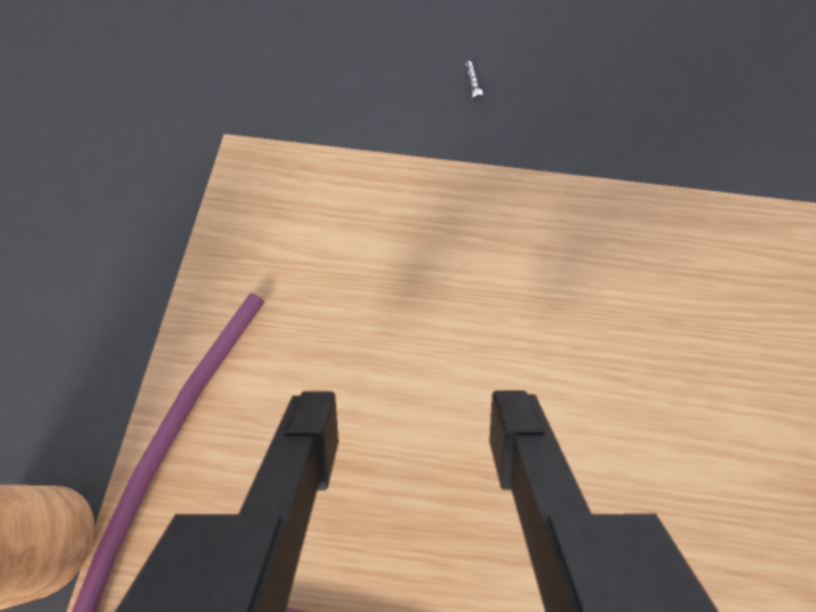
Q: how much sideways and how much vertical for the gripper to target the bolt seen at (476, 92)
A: 2.9 cm to the right, then 9.2 cm up
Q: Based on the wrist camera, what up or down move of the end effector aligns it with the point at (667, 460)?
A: 3.4 cm down
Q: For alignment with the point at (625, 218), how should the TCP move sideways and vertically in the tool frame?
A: 9.1 cm to the right, then 4.0 cm up
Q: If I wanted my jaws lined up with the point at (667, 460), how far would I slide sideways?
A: 9.0 cm to the right
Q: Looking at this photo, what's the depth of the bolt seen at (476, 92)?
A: 22.2 cm
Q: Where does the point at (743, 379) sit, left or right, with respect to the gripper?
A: right
